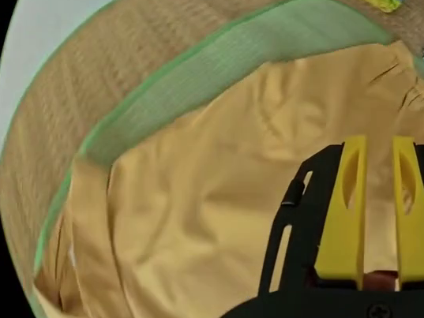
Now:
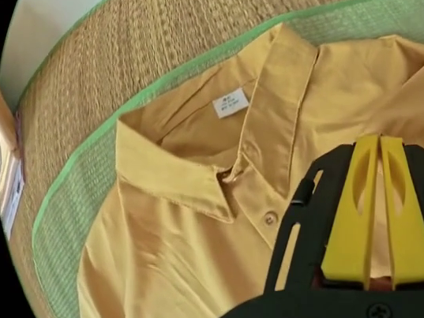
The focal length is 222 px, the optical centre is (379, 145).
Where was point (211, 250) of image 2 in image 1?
out of view
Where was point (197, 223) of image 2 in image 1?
out of view
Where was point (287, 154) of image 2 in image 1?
[122, 292]
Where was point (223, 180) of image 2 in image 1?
out of view
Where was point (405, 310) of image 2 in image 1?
on the gripper
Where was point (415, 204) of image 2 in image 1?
moved
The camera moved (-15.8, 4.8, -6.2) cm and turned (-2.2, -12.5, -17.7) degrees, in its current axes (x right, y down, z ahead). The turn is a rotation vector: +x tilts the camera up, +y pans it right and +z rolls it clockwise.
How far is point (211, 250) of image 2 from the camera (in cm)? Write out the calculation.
Match in image 1: out of view, so can't triangulate
Estimated depth ≈ 16.4 cm
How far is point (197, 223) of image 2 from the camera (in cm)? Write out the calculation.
Match in image 1: out of view, so can't triangulate
Estimated depth ≈ 16.1 cm
